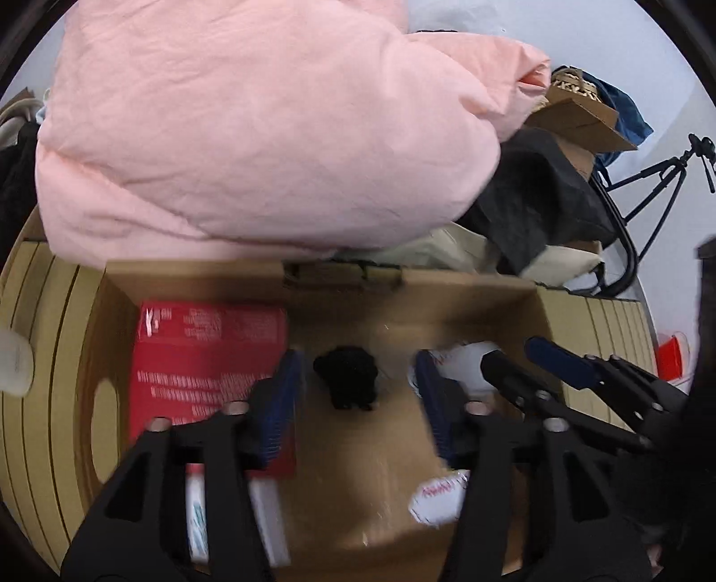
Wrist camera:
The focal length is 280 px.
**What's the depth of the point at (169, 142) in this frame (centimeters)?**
8.8

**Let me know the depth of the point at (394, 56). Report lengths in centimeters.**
9.9

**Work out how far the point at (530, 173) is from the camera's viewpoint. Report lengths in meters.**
0.215

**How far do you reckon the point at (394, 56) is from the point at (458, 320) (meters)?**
0.194

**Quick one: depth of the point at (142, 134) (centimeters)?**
8.1

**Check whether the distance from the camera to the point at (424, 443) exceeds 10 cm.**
Yes.

